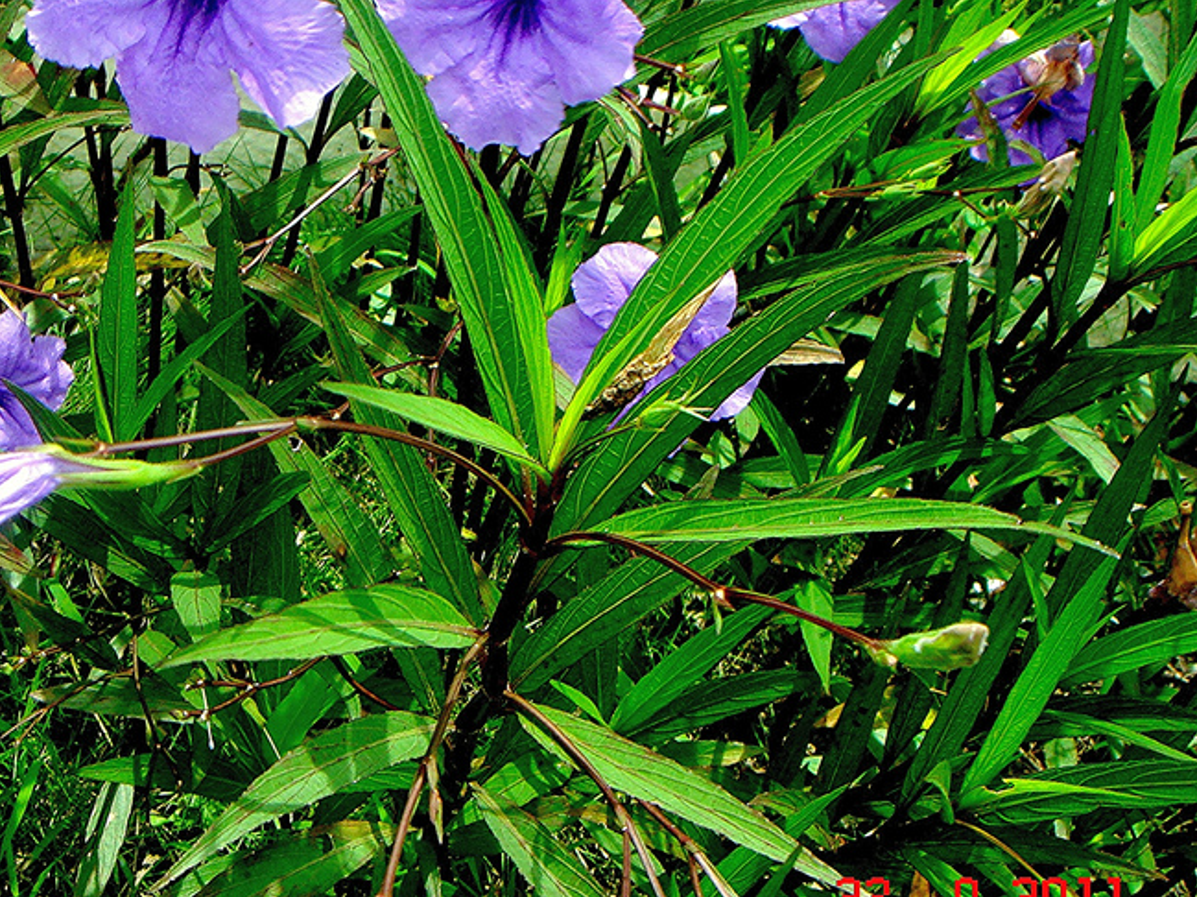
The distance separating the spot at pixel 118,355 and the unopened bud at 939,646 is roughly 15 centimeters.
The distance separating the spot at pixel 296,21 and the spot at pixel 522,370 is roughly 6 centimeters.
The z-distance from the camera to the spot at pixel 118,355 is 30 centimeters.
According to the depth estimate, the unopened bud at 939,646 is 21 centimeters from the camera.
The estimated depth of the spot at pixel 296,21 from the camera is 25 centimeters.
